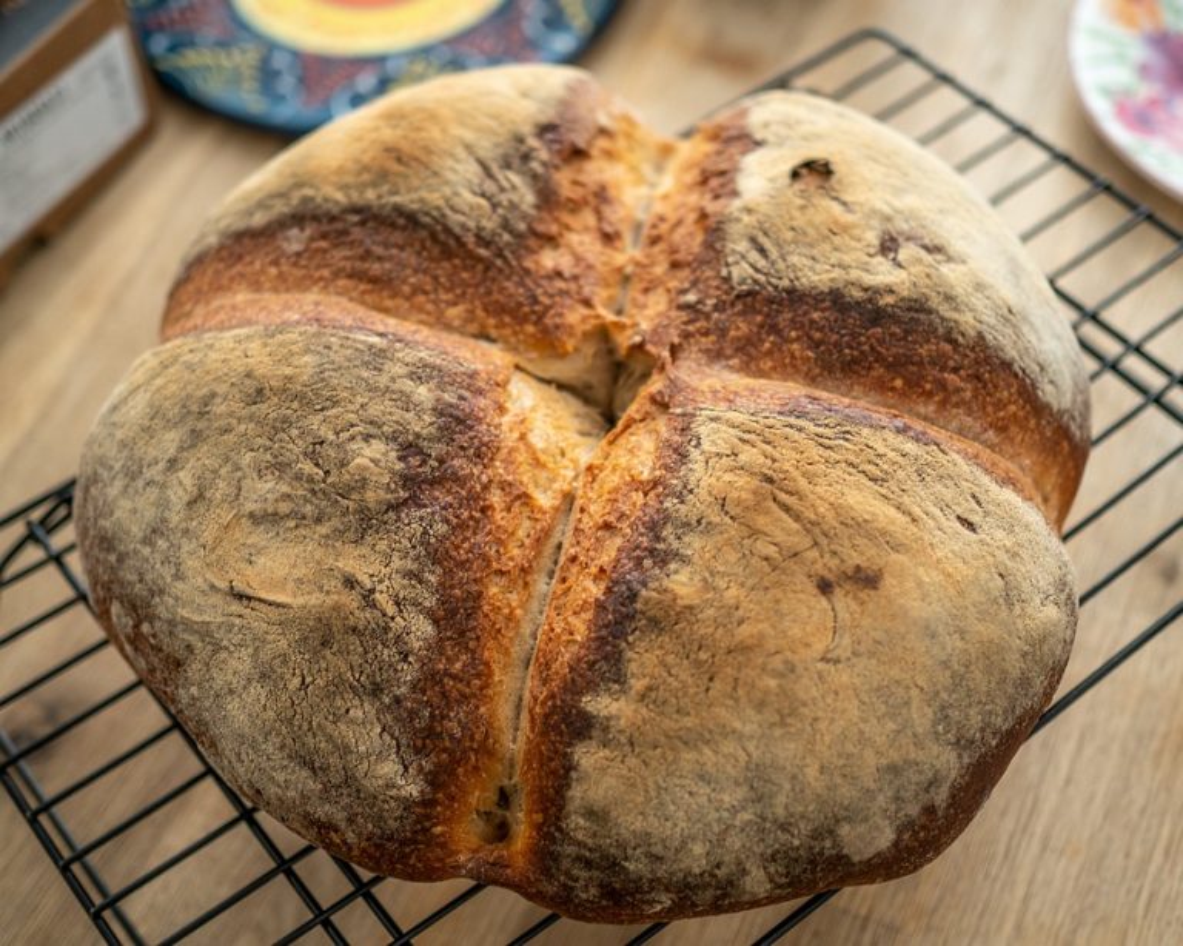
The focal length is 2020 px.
Query: the depth at the round bread loaf at [601, 498]?
Result: The camera sees the round bread loaf at [601, 498] at a depth of 20.4 in.
Query: What's the range from the camera to the surface at [519, 513]?
Result: The range from the camera to the surface at [519, 513] is 20.6 in.
Query: Distance between the round bread loaf at [601, 498] and the surface at [945, 248] please
Result: The distance of the round bread loaf at [601, 498] from the surface at [945, 248] is about 4.8 in.
Query: I'm checking: the surface at [945, 248] further than 50 in from the camera?
Result: no
Query: What's the camera's distance to the surface at [461, 781]?
Result: The distance between the lens and the surface at [461, 781] is 19.9 in.
Query: How far is the surface at [150, 441] from me, looking through this camera?
Result: The depth of the surface at [150, 441] is 21.3 in.
